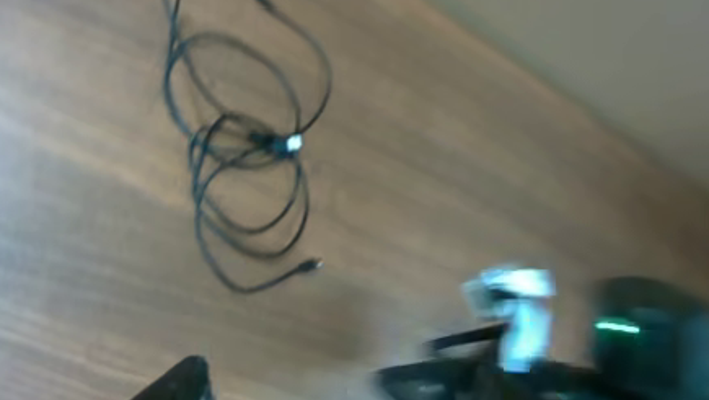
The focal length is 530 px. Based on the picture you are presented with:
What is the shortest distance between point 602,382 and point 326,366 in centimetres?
25.3

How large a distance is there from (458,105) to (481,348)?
14.22 inches

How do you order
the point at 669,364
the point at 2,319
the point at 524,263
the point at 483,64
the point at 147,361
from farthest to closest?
the point at 483,64, the point at 524,263, the point at 147,361, the point at 2,319, the point at 669,364

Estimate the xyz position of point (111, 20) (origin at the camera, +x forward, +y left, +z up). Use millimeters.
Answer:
(483, 225, 166)

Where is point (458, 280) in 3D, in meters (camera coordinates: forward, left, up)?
(0.617, -0.121, -0.093)

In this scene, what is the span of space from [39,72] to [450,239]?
449mm

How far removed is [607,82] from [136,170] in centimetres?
64.8

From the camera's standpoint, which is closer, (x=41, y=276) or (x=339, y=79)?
(x=41, y=276)

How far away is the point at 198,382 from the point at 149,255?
0.400 meters

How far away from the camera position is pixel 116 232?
1.458 ft

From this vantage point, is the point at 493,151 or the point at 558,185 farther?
the point at 558,185

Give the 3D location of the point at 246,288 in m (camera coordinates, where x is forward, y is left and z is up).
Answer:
(0.490, 0.100, -0.082)

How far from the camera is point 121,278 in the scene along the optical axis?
43.9 cm

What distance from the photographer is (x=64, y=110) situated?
44.6cm

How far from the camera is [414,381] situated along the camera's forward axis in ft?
1.295

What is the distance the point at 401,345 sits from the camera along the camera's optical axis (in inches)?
22.04

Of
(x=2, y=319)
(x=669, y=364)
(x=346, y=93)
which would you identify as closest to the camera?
(x=669, y=364)

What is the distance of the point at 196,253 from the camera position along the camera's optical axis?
47.4 cm

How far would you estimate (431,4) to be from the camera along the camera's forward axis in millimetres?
696

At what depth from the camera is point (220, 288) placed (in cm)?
47.8

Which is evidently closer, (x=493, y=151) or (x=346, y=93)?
(x=346, y=93)

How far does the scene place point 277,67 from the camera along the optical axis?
1.837 feet

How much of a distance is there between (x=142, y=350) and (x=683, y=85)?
749 millimetres
